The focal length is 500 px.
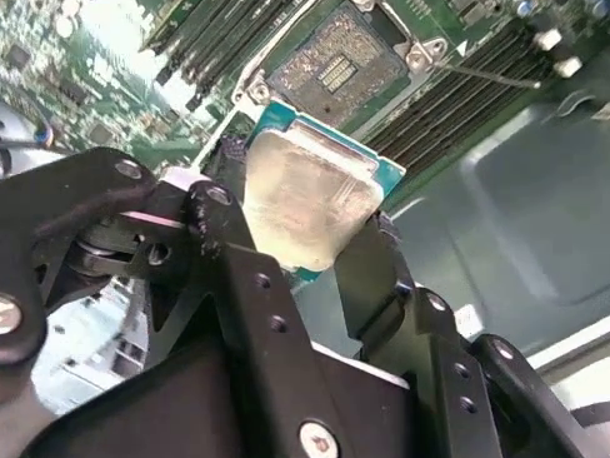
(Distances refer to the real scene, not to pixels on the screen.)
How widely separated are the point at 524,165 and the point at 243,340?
0.239 meters

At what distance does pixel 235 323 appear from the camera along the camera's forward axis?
7.6cm

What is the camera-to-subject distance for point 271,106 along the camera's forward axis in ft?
0.437

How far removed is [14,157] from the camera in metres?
0.304

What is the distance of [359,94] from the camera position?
27.6 cm

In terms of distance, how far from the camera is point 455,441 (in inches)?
3.00

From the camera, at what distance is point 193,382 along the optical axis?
0.069m

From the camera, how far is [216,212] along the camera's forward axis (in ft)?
0.350

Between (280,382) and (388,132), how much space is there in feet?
0.792

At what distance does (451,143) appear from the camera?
0.975ft

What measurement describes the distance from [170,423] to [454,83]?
0.849 feet

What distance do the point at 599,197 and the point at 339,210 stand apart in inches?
5.55

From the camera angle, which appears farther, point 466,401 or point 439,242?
point 439,242

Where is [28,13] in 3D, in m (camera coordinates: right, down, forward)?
(-0.143, -0.112, 0.245)

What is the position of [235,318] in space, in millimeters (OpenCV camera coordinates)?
(-11, 14, 77)

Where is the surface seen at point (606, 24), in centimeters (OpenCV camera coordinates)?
(15.5, -10.6, 26.6)

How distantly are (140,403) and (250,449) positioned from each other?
0.050ft

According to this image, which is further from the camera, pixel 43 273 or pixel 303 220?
pixel 303 220

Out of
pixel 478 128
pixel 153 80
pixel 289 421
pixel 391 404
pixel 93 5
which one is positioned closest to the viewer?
pixel 289 421

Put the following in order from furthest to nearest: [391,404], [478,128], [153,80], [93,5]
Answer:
[478,128] > [153,80] > [93,5] > [391,404]

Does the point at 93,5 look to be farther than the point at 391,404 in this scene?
Yes

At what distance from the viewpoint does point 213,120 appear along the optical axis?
0.932ft

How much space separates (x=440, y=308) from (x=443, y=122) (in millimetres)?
193
